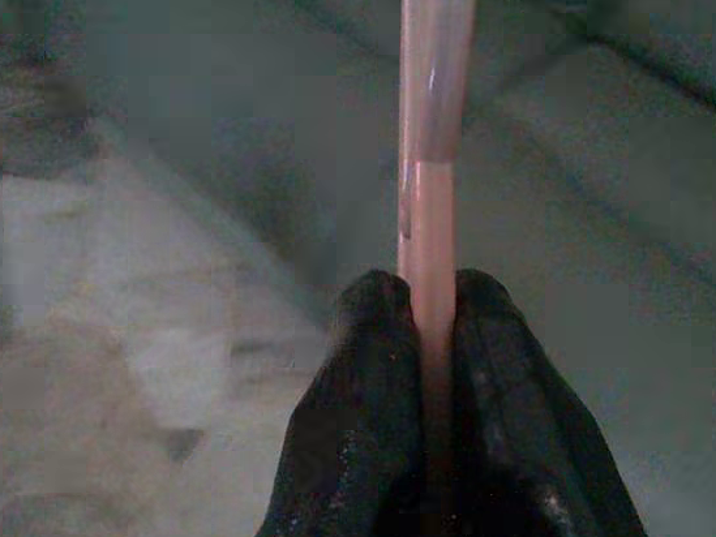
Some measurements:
Who's farther from the camera here, the spot at (249, 103) or the spot at (95, 495)? Return JSON.
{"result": "spot at (95, 495)"}
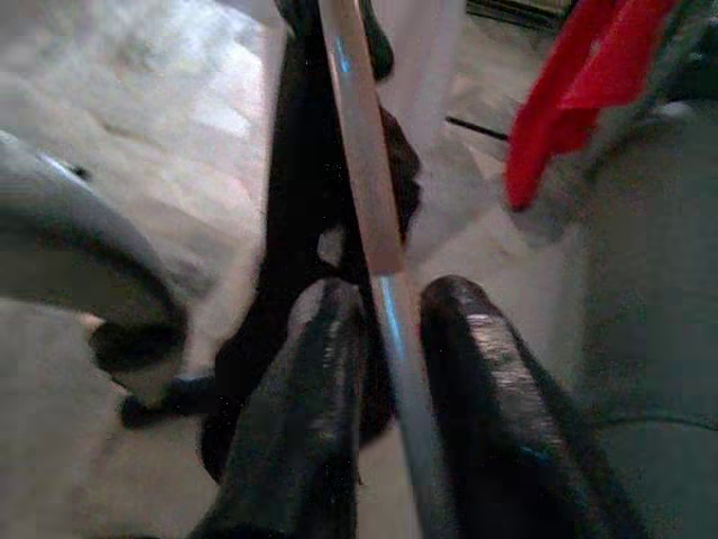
Who's farther from the camera here, the spot at (295, 43) or the spot at (346, 98)? Return JSON.
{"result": "spot at (295, 43)"}
